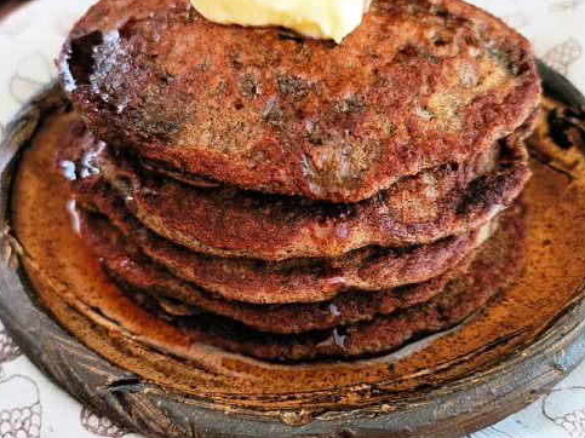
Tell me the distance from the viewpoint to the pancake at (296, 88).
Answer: 32 centimeters
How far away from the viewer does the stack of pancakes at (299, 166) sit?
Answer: 30 centimeters
